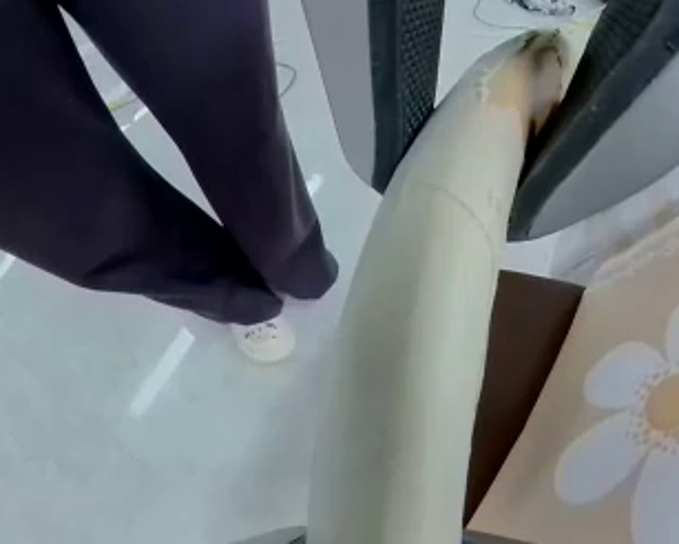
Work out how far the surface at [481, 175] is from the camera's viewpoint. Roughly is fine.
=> 0.08 meters
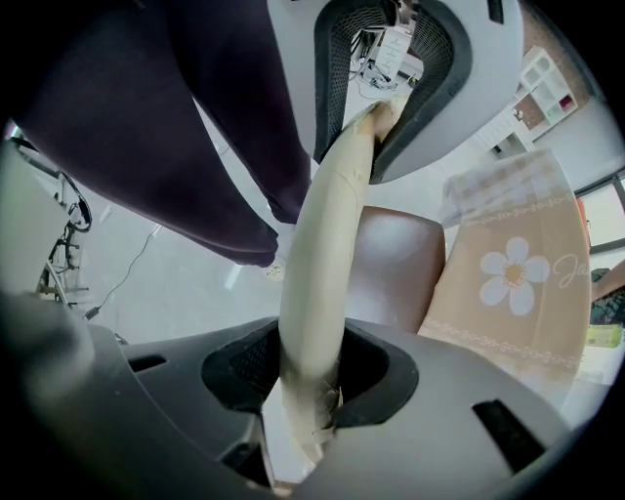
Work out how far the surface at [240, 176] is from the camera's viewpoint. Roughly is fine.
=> 0.76 meters
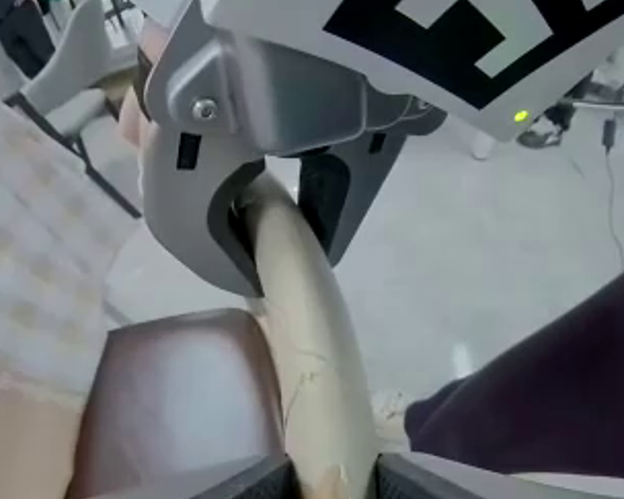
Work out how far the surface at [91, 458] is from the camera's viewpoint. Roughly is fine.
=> 0.34 meters
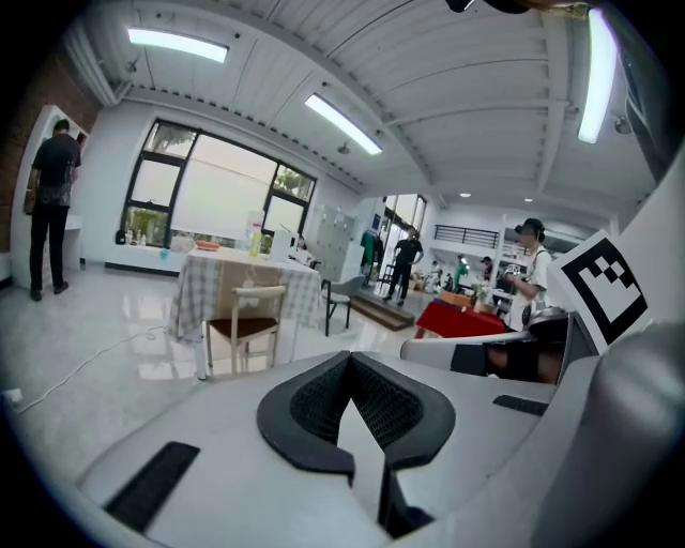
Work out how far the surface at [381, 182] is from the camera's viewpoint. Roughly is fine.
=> 3.52 meters
